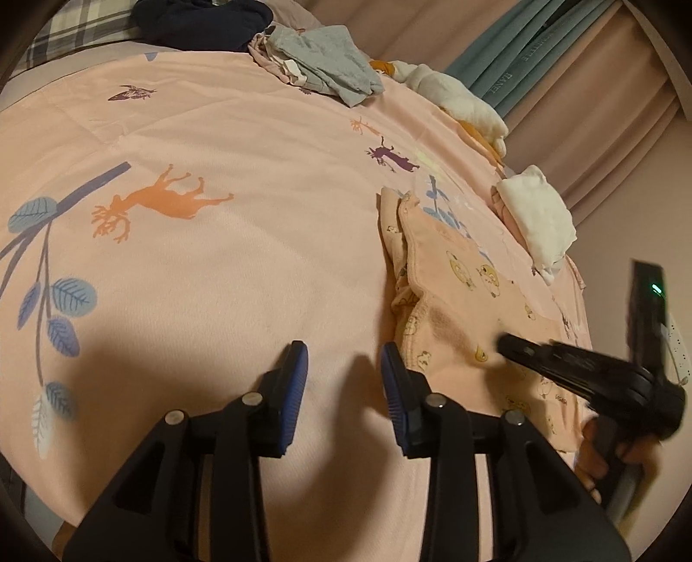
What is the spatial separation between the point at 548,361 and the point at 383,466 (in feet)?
0.447

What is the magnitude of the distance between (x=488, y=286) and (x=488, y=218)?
1.081 feet

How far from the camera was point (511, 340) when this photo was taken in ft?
0.616

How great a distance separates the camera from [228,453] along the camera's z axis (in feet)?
0.162

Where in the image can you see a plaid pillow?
(78, 25)

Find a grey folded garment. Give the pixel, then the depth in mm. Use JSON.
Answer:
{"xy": [324, 65], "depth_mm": 378}

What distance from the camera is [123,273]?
0.083m

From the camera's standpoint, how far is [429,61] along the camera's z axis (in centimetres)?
91.9

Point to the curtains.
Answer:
(519,56)

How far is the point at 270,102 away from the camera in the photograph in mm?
255

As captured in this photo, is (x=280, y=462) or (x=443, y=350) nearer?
(x=280, y=462)

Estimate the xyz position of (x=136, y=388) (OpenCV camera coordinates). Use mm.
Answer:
(-75, 37, 66)

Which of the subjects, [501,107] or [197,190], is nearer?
[197,190]

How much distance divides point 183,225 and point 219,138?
0.336ft

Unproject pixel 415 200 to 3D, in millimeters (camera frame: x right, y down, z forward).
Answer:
(69, -83, 252)

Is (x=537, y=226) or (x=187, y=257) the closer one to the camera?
(x=187, y=257)

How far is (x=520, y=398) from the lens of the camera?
0.581 feet

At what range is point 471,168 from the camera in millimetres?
559

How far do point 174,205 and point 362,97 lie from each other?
0.501m

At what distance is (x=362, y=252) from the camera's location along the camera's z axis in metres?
0.182
